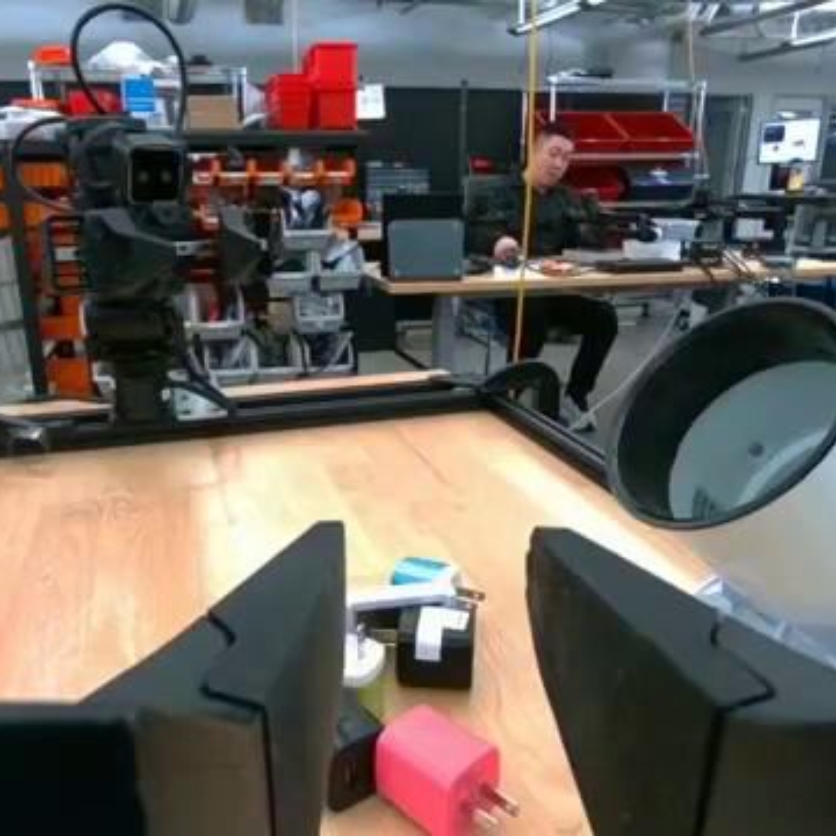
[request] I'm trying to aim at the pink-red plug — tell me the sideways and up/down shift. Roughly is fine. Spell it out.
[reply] Right eighteen millimetres; down one hundred sixty-five millimetres.
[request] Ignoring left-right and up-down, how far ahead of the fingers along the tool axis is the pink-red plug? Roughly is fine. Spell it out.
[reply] One hundred twenty-five millimetres.
